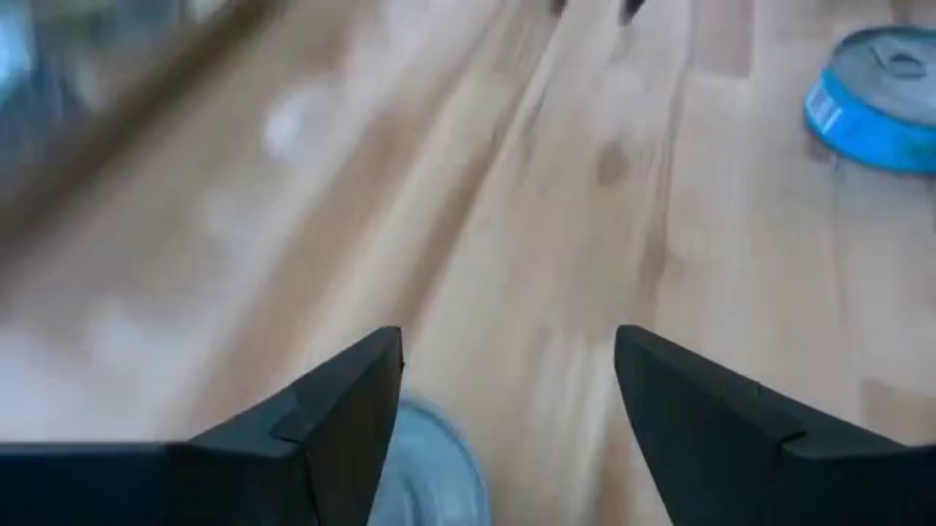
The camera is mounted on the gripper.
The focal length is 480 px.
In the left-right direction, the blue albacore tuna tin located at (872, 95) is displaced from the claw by 7.5 in right.
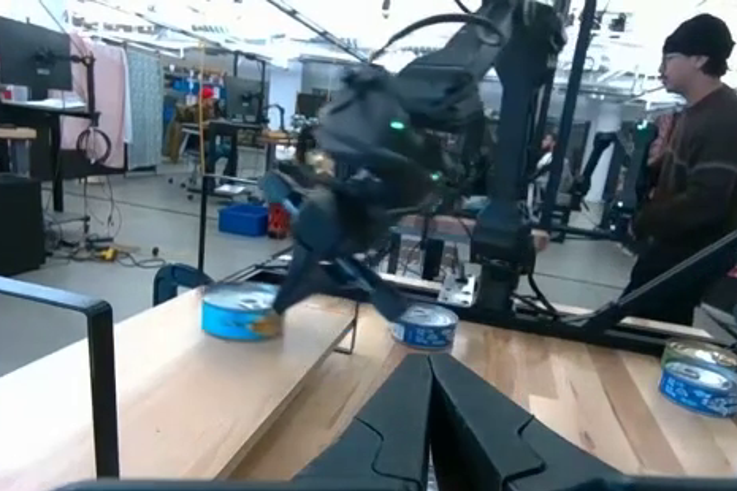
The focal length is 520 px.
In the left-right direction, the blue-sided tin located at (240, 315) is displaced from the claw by 5.9 in left.
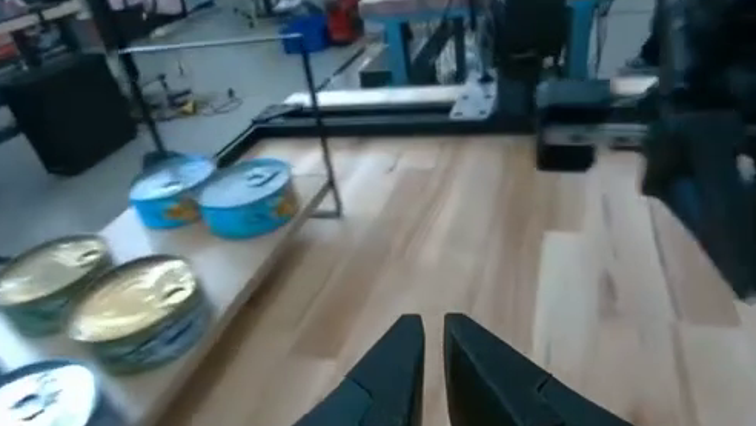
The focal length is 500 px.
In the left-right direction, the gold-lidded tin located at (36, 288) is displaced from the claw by 10.4 in left.
